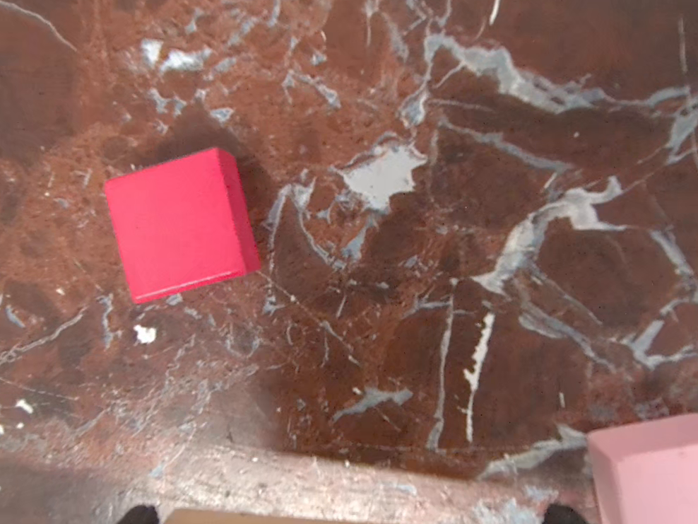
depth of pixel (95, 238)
Approximately 134mm.
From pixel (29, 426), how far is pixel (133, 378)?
Approximately 35mm.
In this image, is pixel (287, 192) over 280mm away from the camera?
No
